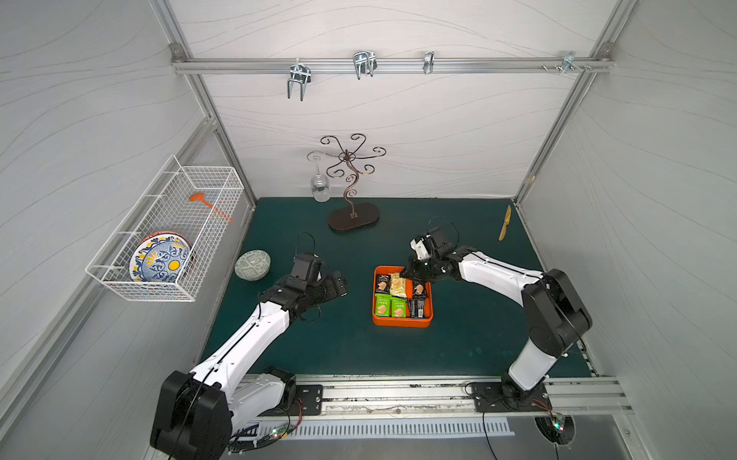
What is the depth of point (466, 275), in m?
0.648
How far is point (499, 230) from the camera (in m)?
1.125
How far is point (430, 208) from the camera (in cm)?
121.1
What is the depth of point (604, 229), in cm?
81.8
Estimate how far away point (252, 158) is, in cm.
109.1
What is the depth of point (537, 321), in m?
0.482
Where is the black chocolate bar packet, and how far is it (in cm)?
(417, 302), 90.0 cm
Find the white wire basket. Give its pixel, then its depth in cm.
(167, 245), 63.3 cm
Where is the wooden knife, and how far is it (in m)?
(502, 237), 1.103 m
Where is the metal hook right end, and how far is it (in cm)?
(569, 61), 77.8 cm
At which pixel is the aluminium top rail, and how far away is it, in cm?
(179, 65), 78.6 cm
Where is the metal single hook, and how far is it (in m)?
(428, 66), 0.795 m
